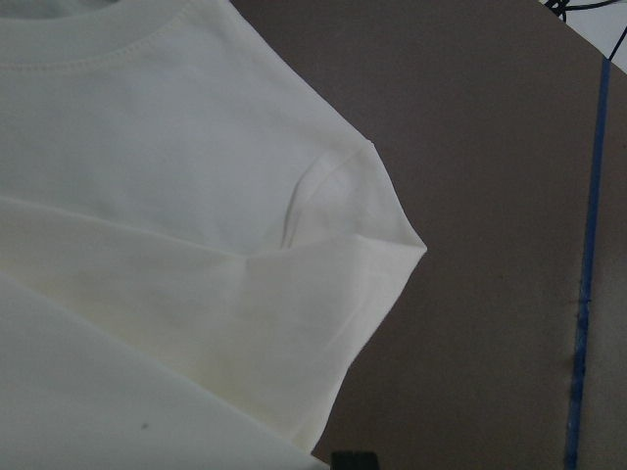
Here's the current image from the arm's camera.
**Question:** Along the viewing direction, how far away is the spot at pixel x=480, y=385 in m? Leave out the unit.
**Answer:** 0.251

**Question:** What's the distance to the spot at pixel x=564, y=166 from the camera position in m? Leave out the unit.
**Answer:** 0.330

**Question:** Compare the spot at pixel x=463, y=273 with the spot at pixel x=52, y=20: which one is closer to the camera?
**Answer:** spot at pixel x=52, y=20

